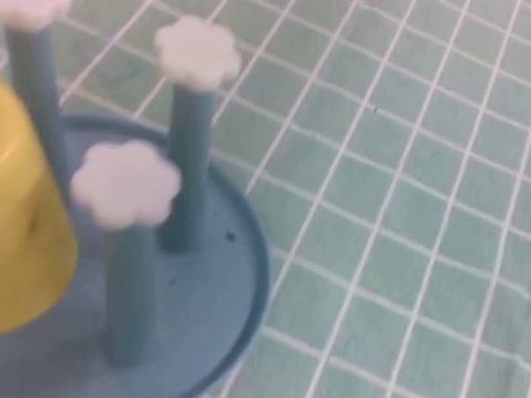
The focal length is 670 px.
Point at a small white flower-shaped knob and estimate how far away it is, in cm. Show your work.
Pixel: (197, 52)
Edge pixels: (161, 64), (234, 41)
Apparent size = √((234 - 161)² + (64 - 41)²) = 77 px
True size ≈ 2.9 cm
Distance = focal length · true size / apparent size = 670 · 2.9 / 77 = 25.2 cm
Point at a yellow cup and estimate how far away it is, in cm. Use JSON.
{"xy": [35, 250], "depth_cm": 23.4}
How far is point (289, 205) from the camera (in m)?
0.386
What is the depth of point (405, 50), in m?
0.480
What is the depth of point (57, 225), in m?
0.244
